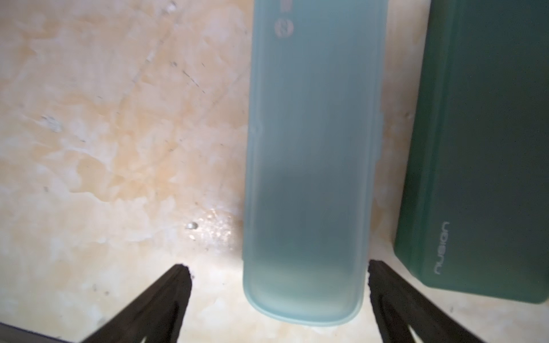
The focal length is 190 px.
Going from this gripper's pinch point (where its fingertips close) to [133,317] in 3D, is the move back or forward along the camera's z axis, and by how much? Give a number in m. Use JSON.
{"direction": "back", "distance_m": 0.029}

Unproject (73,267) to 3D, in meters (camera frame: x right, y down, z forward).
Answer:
(-0.155, 0.070, 0.147)

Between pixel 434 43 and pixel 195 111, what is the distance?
153mm

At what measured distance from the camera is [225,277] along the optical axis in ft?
0.46

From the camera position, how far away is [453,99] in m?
0.10

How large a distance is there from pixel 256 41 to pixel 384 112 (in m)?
0.10

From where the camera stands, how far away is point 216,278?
13.9 centimetres

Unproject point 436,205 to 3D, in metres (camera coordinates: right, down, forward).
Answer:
(0.085, 0.018, 0.101)

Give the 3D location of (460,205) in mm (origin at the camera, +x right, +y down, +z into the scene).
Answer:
(96, 18, 100)

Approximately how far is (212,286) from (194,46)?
0.525 feet

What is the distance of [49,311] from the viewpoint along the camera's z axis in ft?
0.49

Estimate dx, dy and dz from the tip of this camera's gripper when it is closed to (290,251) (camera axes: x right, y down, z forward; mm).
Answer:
(8, -6, 17)

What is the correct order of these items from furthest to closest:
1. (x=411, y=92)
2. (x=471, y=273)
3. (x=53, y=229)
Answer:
1. (x=53, y=229)
2. (x=411, y=92)
3. (x=471, y=273)

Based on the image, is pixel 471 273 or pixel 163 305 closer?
pixel 163 305

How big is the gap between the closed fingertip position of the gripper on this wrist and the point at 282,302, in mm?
29

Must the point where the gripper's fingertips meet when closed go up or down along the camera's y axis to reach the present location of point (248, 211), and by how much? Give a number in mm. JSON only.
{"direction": "up", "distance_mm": 23}

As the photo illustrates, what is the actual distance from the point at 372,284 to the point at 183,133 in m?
0.14

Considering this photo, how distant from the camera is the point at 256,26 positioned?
0.13 m

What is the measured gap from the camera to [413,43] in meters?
0.12

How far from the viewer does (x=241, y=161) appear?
0.441 ft

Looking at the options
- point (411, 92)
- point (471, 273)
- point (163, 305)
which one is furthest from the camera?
point (411, 92)

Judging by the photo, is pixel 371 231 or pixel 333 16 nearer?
pixel 333 16

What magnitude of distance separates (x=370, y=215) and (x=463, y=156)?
2.23 inches

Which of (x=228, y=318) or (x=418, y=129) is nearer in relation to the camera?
(x=418, y=129)

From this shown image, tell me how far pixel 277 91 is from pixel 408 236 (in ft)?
0.36

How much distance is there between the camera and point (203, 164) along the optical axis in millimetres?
137

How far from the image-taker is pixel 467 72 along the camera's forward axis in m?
0.10
